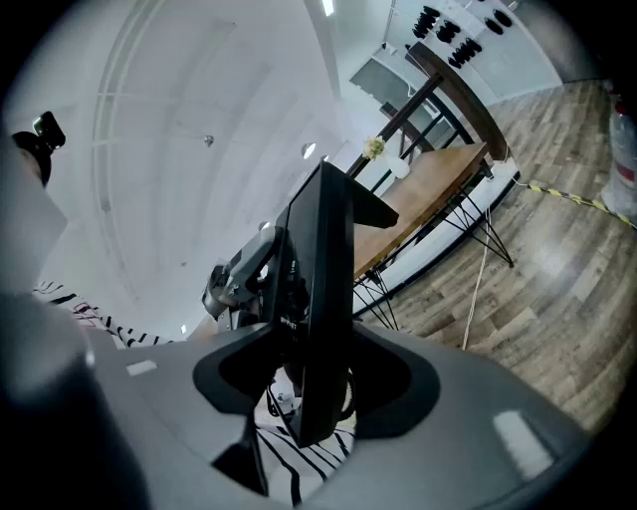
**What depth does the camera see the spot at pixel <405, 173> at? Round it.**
roughly 0.88m

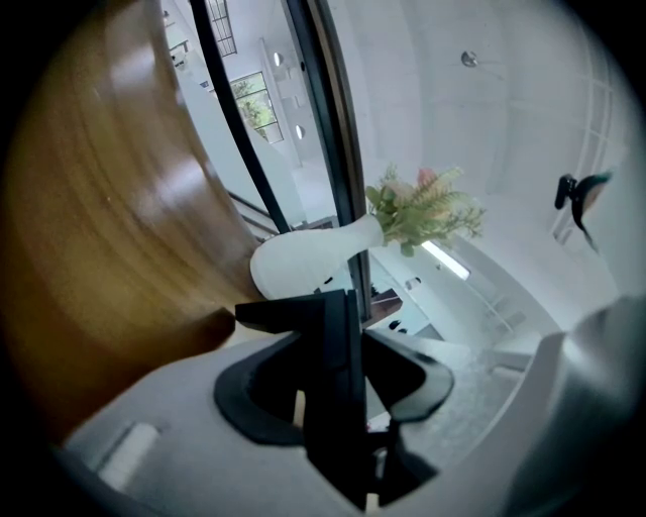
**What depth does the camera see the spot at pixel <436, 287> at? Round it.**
roughly 3.17m

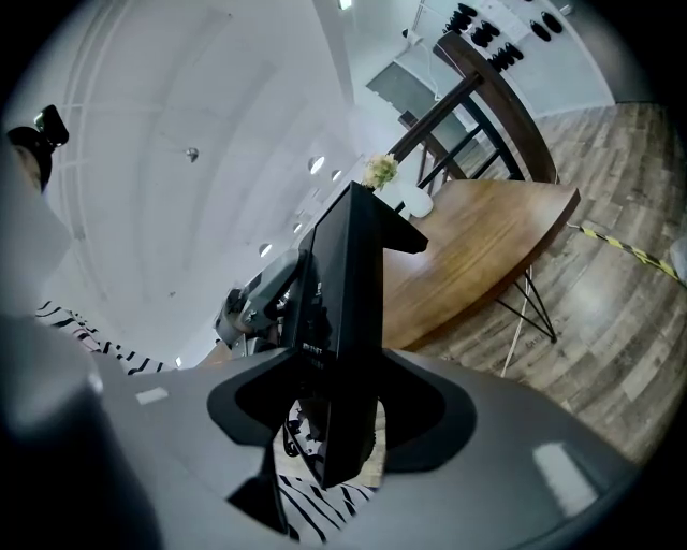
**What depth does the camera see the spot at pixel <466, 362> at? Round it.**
roughly 0.81m

